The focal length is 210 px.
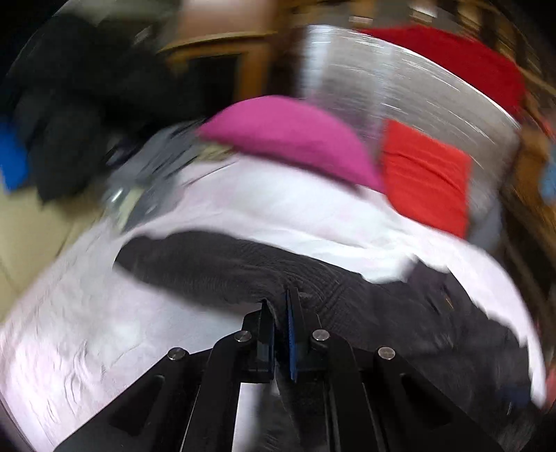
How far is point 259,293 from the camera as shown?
0.417ft

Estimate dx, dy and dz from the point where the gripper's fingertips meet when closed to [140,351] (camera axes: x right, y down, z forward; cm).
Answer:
(-14.5, 8.4, 3.9)

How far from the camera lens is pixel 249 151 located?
423 mm

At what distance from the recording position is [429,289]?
0.273m

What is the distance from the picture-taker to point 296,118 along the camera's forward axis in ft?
1.203

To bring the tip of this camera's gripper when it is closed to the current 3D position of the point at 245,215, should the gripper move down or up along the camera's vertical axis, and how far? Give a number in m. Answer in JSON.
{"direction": "up", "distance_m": 0.083}

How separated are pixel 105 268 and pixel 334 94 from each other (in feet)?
2.790

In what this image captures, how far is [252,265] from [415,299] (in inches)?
9.83

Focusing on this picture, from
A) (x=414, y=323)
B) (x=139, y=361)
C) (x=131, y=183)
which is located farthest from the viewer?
(x=131, y=183)

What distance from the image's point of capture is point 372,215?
16.37 inches

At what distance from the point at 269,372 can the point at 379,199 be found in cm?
50.9

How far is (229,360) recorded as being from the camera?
0.061 meters

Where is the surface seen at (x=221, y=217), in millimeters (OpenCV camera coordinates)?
(-109, -43, 404)

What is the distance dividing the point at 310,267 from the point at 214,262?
0.236 ft

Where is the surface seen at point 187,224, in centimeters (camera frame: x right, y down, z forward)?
(-16.6, -2.8, 36.7)

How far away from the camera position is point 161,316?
0.209 m

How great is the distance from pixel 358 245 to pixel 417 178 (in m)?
0.399

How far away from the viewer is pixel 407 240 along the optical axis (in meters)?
0.411

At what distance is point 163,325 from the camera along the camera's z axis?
0.657 ft

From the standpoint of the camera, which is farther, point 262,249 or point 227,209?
point 227,209

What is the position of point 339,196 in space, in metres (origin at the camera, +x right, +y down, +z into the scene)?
(0.122, -0.084, 0.404)

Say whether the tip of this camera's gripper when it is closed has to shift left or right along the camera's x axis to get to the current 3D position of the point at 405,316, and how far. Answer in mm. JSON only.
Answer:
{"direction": "right", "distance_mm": 163}

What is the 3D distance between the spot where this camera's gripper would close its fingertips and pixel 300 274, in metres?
0.027

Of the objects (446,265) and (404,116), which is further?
(404,116)

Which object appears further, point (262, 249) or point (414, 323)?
point (414, 323)

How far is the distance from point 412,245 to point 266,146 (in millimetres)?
371

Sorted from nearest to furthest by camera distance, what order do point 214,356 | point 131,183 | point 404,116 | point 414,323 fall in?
point 214,356 < point 414,323 < point 131,183 < point 404,116
